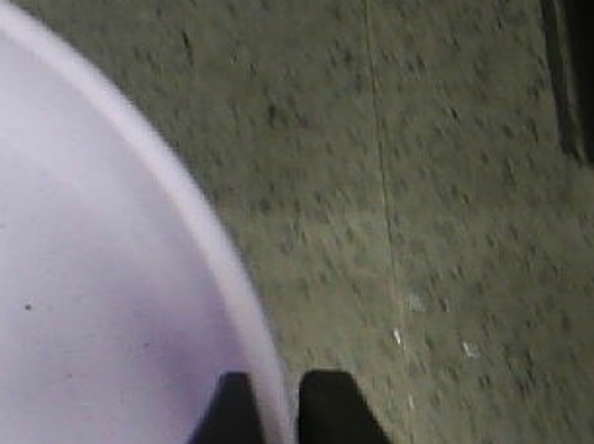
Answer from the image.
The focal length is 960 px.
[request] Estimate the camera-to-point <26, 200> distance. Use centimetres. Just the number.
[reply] 14.9
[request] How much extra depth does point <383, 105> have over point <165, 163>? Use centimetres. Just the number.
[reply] 16.1
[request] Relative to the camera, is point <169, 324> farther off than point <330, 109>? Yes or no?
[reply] no
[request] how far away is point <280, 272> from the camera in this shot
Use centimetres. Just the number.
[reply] 26.9
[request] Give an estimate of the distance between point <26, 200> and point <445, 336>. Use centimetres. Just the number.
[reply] 14.9
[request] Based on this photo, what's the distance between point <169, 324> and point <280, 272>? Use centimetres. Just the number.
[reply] 12.2
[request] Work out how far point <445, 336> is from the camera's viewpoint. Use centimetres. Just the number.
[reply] 26.8
